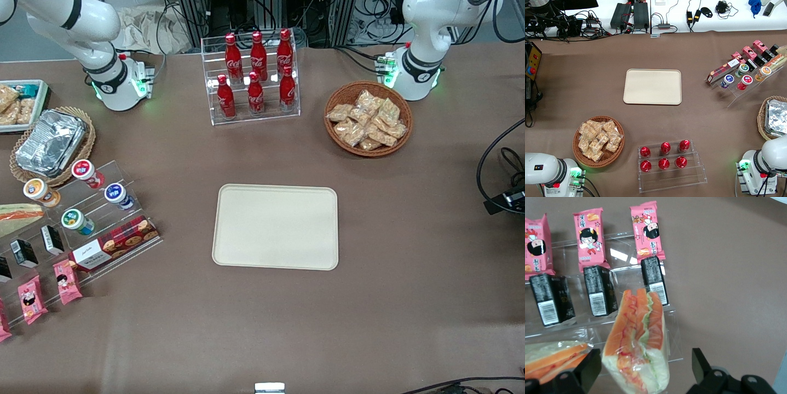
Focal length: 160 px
Q1. Is the black cartons at (599, 296) on the gripper's right or left side?
(A) left
(B) right
A1. (A) left

Q2. How far apart are the jaw tips and the sandwich at (640, 340)?
(A) 0.063 m
(B) 0.034 m
A2. (B) 0.034 m

Q3. How far in front of the end effector tip, along its axis, is the pink snack packs at (589, 236)?
(A) 0.158 m
(B) 0.268 m
A3. (A) 0.158 m

Q4. Lateral shift needed to align the end effector with the pink snack packs at (589, 236)?
(A) left 0.118 m
(B) right 0.118 m
A4. (A) left 0.118 m

